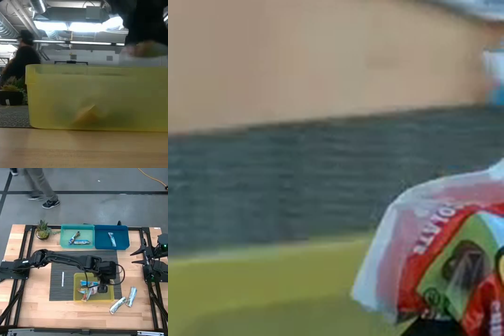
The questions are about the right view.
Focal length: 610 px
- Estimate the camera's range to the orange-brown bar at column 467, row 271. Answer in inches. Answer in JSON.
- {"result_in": 3.7}
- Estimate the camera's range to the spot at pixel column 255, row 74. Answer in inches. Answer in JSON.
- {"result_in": 10.0}
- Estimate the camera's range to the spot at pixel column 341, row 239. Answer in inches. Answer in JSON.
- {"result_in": 9.2}
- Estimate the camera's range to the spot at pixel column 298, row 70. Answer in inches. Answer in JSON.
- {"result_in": 10.0}
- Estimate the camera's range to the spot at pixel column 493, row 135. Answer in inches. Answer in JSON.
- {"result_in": 10.0}
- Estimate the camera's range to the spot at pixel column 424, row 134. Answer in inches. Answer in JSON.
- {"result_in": 9.9}
